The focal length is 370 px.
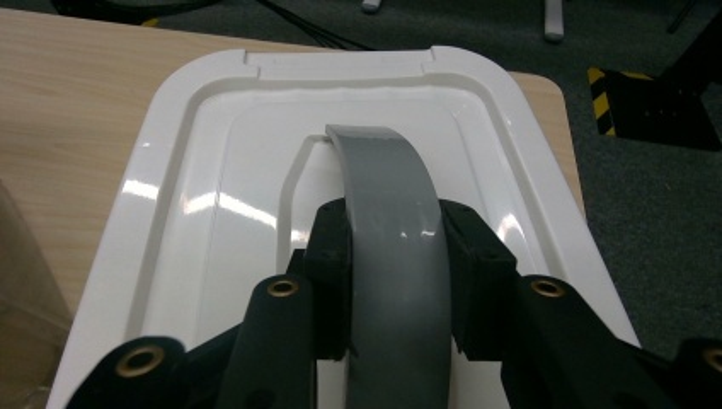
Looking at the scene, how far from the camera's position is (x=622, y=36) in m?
1.51

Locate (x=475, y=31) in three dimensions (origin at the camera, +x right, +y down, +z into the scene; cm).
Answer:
(47.2, -70.4, 150.3)

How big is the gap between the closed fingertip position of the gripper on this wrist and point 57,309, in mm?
223

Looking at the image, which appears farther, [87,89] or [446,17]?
[446,17]

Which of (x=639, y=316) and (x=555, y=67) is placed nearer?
(x=639, y=316)

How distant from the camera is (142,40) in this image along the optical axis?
0.38 meters

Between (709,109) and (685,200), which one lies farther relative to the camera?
(709,109)

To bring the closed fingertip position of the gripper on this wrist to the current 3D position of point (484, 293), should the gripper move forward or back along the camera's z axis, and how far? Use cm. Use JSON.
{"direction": "back", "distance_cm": 4.1}

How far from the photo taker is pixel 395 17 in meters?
1.54

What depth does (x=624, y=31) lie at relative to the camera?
1532 millimetres

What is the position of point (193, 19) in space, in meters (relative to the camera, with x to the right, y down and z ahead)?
(-0.685, -0.757, 1.508)

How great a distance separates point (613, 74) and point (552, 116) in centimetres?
134.6

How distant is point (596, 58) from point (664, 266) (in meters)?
0.86

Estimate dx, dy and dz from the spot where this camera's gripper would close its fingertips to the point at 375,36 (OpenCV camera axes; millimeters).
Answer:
(52, -672, 1355)

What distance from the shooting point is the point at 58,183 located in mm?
281

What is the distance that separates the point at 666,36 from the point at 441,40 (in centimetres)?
94.1

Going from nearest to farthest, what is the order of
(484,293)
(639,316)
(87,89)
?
(484,293), (87,89), (639,316)

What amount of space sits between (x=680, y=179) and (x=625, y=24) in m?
0.82

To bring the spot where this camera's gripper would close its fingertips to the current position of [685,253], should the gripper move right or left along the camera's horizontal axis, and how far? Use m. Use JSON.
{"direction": "right", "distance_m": 0.871}

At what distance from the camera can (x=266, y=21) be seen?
1508 millimetres

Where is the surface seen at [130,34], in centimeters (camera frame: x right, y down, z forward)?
(-24.3, -17.9, 38.8)

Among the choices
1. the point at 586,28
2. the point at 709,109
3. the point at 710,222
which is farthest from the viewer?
the point at 586,28

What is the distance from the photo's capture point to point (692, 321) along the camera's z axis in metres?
0.90

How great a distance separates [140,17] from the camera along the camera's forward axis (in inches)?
58.36

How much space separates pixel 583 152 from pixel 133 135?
1.26 metres

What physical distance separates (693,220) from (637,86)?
545 millimetres

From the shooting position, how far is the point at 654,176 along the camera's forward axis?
1.14 metres
